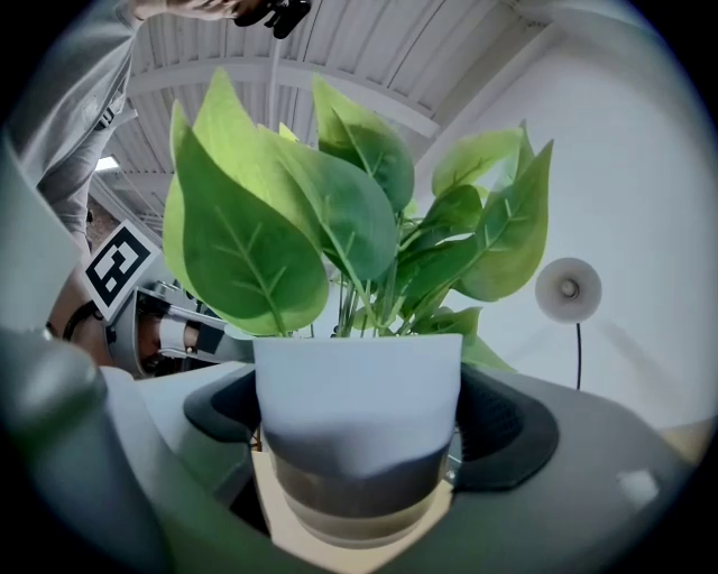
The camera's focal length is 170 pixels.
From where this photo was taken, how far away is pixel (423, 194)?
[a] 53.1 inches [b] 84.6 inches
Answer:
a
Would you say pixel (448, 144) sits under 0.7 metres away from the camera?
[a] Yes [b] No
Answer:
b
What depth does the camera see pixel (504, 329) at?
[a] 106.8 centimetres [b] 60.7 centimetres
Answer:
b
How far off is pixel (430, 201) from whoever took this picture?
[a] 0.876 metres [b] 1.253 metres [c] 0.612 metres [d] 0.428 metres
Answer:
b
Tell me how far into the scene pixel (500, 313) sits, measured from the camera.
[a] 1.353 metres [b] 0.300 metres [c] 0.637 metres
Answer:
c
